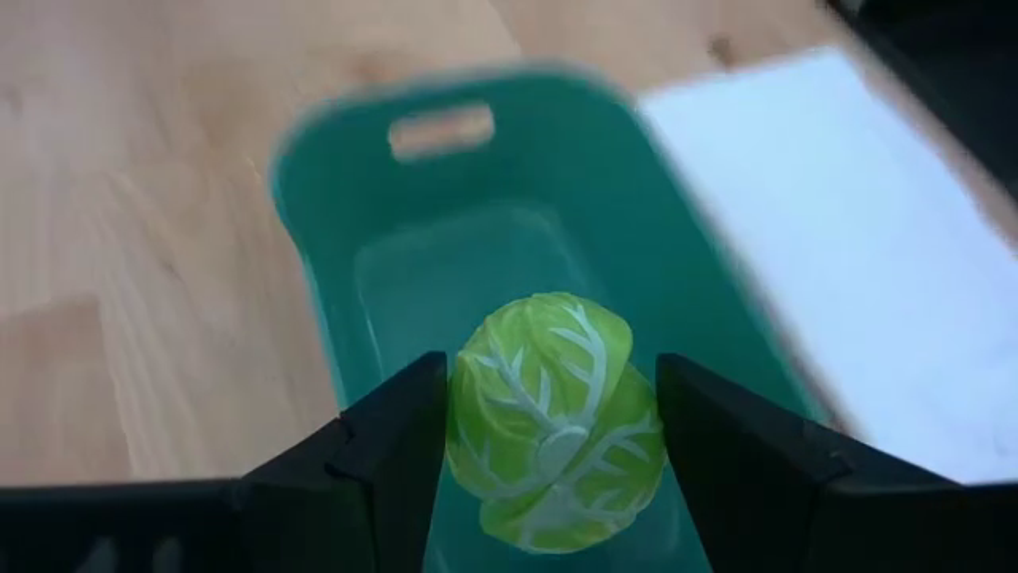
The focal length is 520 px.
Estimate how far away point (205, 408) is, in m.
0.156
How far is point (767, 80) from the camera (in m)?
0.240
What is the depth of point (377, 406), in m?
0.079
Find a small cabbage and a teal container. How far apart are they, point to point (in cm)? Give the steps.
Small cabbage: pixel (552, 430), depth ≈ 9.6 cm
Teal container: pixel (546, 209), depth ≈ 18.7 cm
Difference across the image ≈ 5.6 cm
Depth difference = 18.7 − 9.6 = 9.1 cm
Distance = √(difference across the image² + depth difference²) = √(5.6² + 9.1²) = 10.7 cm
